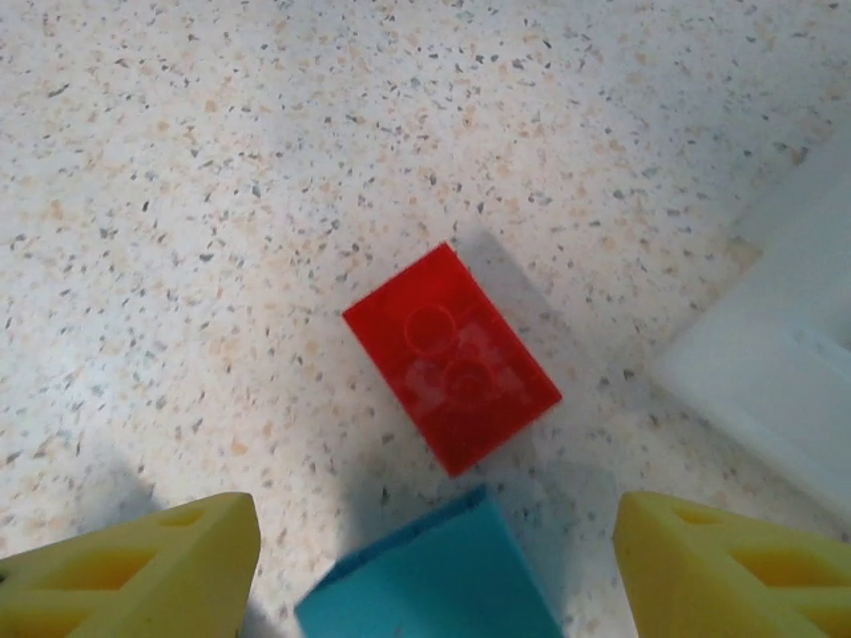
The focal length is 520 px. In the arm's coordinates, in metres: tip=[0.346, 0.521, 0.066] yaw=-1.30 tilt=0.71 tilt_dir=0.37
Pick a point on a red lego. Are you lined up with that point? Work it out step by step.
Red lego: at (462, 375)
Spot straight below the gripper: (446, 500)
Offset right in the picture ≈ 0.004 m
Offset up in the picture ≈ 0.030 m
Picture right, in the arm's axes = (cos(yaw), sin(yaw)) = (cos(-1.30), sin(-1.30)) = (0.267, -0.964)
Picture up, in the arm's axes = (-sin(yaw), cos(yaw)) = (0.964, 0.267)
Move = offset right · picture right + offset up · picture up = 0.004 · (0.267, -0.964) + 0.030 · (0.964, 0.267) = (0.030, 0.004) m
Target = tip + move = (0.346, 0.521) + (0.030, 0.004) = (0.376, 0.525) m
Length of the move = √(0.030² + 0.004²) = 0.030 m
Lined up (within 0.02 m)? 0.030 ≥ 0.02, so no
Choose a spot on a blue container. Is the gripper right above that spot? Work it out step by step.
Blue container: at (447, 577)
Spot straight below the gripper: (446, 500)
Offset right in the picture ≈ 0.000 m
Offset up in the picture ≈ -0.014 m
Picture right, in the arm's axes = (cos(yaw), sin(yaw)) = (cos(-1.30), sin(-1.30)) = (0.267, -0.964)
Picture up, in the arm's axes = (-sin(yaw), cos(yaw)) = (0.964, 0.267)
Move = offset right · picture right + offset up · picture up = 0.000 · (0.267, -0.964) + (-0.014) · (0.964, 0.267) = (-0.013, -0.004) m
Target = tip + move = (0.346, 0.521) + (-0.013, -0.004) = (0.333, 0.517) m
Length of the move = √((-0.013)² + (-0.004)²) = 0.014 m
Lined up (within 0.02 m)? 0.014 < 0.02, so yes
